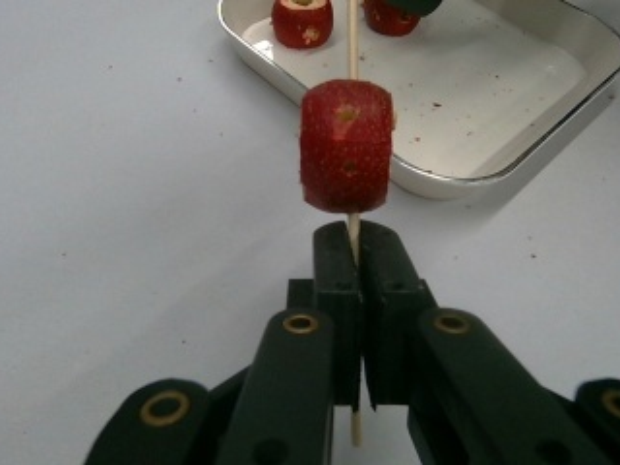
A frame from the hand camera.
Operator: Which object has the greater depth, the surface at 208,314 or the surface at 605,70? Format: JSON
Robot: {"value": "surface at 605,70"}
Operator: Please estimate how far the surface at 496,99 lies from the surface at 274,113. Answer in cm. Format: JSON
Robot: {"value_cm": 10.1}
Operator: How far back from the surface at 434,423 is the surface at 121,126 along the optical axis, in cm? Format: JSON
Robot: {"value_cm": 10.3}
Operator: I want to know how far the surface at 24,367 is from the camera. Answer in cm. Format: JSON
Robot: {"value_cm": 11.7}
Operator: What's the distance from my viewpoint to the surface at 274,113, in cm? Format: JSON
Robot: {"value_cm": 17.9}
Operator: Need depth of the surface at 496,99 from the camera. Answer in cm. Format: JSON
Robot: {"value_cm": 19.0}
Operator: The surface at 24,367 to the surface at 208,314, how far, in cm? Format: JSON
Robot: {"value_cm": 5.2}
